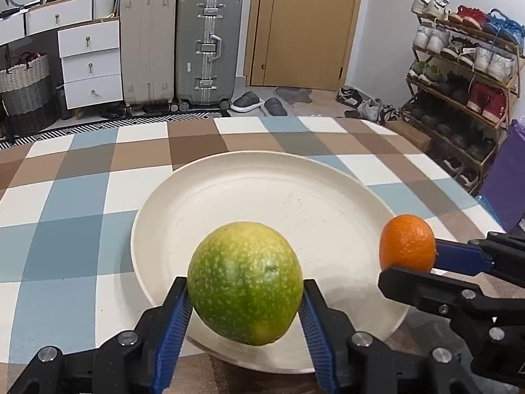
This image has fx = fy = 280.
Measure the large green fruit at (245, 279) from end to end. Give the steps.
Real size: about 4.7 cm
Opposite edges: (222, 336), (267, 226)
Size in pixels = sqrt((267 - 222)^2 + (336 - 226)^2) = 119 px
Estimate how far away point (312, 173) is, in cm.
25.6
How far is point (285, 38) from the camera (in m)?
1.845
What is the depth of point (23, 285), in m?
0.151
